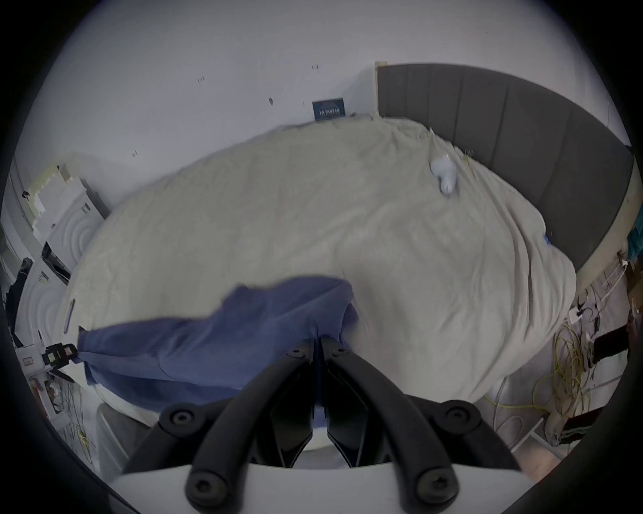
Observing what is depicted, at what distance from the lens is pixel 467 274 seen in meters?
0.223

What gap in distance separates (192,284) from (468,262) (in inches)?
17.85

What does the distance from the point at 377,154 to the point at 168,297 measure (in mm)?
575

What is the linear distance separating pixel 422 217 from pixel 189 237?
47.6 centimetres

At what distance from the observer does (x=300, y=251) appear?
0.293 meters

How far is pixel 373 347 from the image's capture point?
19.5 centimetres

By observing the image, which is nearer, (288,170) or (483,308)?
(483,308)

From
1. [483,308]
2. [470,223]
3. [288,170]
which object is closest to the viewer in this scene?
[483,308]

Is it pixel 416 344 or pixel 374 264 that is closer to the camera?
pixel 416 344

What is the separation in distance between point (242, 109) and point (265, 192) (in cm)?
82.2

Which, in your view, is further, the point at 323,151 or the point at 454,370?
the point at 323,151

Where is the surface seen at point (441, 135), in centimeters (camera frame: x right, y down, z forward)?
(38.4, -39.1, 44.7)

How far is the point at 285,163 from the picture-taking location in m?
0.493

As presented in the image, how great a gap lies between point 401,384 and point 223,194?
1.770 ft

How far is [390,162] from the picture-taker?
408mm

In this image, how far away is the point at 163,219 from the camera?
44.3 cm

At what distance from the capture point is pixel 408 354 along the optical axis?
18.2 centimetres

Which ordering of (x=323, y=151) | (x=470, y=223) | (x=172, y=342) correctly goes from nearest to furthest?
(x=172, y=342)
(x=470, y=223)
(x=323, y=151)

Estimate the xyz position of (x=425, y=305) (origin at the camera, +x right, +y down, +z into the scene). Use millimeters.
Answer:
(131, 61, 212)

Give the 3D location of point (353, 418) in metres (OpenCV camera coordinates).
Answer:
(0.014, 0.070, 0.063)

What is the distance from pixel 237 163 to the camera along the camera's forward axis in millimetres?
583

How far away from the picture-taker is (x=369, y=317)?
21.7cm

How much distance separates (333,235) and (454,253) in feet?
0.640
